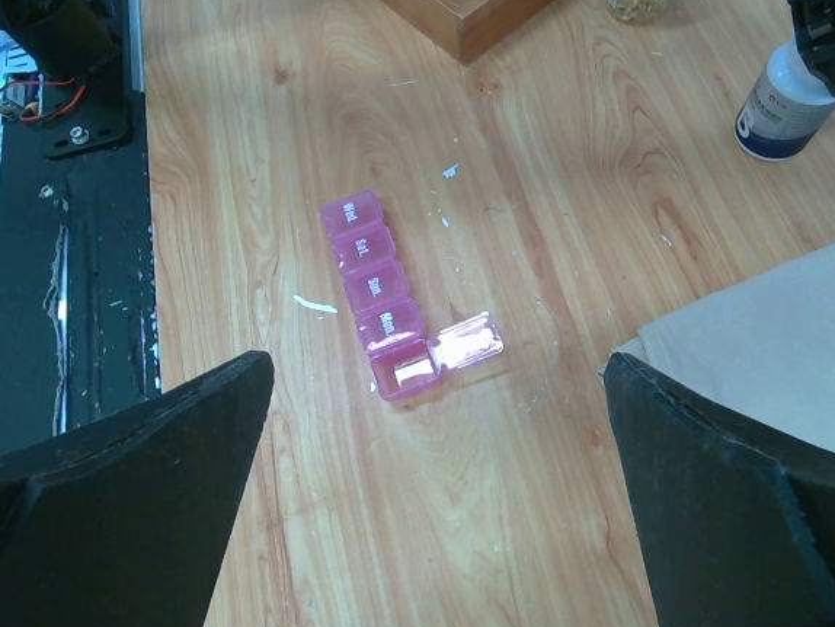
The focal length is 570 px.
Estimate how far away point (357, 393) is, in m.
0.359
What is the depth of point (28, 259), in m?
0.412
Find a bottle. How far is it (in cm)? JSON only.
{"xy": [790, 104], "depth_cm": 34.8}
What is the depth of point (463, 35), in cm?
42.6
